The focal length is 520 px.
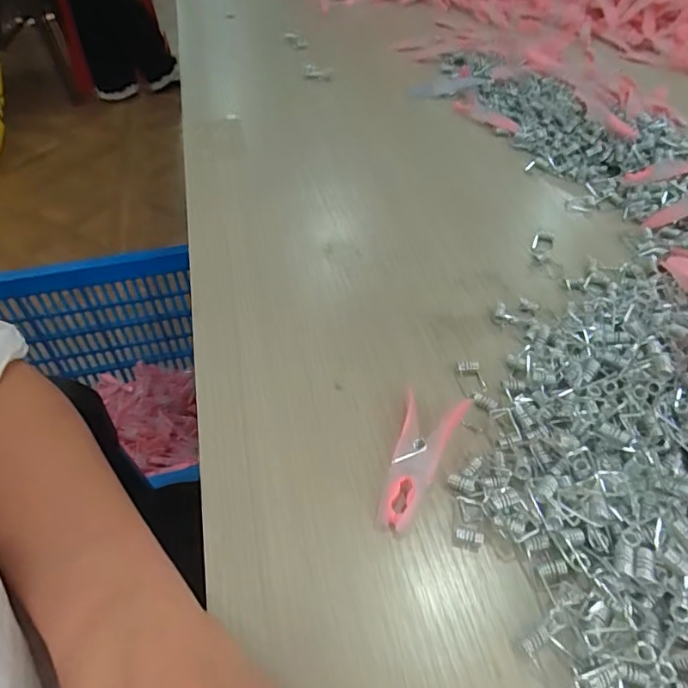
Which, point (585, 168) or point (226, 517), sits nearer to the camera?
point (226, 517)

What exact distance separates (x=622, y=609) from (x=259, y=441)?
0.184 m

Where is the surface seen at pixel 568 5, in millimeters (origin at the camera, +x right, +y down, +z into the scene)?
(301, -454, 704)

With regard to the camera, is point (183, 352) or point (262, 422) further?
point (183, 352)

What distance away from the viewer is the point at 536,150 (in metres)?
0.484

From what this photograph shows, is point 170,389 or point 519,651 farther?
point 170,389

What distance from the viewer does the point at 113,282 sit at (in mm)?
920

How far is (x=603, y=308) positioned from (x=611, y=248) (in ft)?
0.321

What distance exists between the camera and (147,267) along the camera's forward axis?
909 millimetres

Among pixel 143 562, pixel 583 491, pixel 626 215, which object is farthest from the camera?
pixel 626 215

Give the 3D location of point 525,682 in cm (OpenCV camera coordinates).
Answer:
(7.4, 13.7, 21.2)

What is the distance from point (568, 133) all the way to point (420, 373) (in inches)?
12.22

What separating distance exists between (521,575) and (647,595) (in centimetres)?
5.2

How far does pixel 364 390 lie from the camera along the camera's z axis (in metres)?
0.305

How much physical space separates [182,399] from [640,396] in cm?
90.6

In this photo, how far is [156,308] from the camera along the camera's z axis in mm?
1000

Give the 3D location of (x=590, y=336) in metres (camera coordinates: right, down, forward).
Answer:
(0.150, -0.004, 0.318)

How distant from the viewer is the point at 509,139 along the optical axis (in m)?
0.498

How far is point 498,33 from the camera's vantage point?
0.705 m

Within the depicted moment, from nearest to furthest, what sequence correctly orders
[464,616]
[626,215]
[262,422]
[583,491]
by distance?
[464,616] → [583,491] → [262,422] → [626,215]

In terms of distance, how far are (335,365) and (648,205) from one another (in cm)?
29.5

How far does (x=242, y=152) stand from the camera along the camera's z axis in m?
0.518

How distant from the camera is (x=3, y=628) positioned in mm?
198
